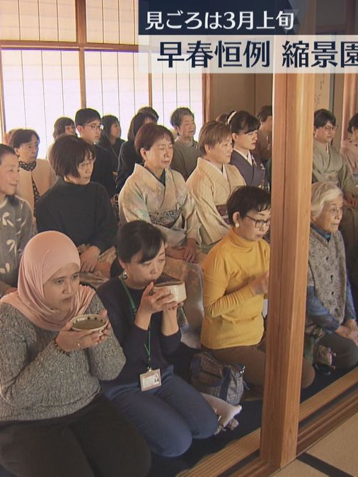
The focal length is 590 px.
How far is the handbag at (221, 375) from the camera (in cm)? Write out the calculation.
Opposite edges: (190, 366), (245, 389)
Actual size ≈ 29.3 cm
Apparent size = √((245 − 190)² + (389 − 366)²) = 60 px
Distance = focal length × actual size / apparent size = 590 × 29.3 / 60 = 288.1 cm
